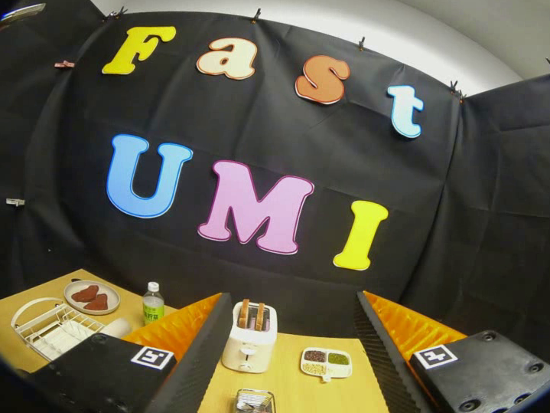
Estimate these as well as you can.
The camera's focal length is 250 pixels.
distance from the white toaster @ x=249, y=339 to the spot at pixel x=298, y=78? No need to be exact. Write numbers in words.
=> ninety-seven centimetres
Distance, the spot at pixel x=471, y=204 to the small bottle @ x=153, y=303? No need to be exact. Write numbers in words.
=> one hundred seventeen centimetres
delta depth the spot at pixel x=406, y=166 vs the small bottle @ x=153, y=303? No need to be exact. Write numbers in words.
=> thirty-four centimetres
Which is further into the scene, the spot at pixel x=298, y=78 or the white toaster @ x=249, y=339?
=> the spot at pixel x=298, y=78
How much distance separates the camera from the spot at pixel x=471, y=204? No need to be exact. Write numbers in words.
=> seventy-nine centimetres
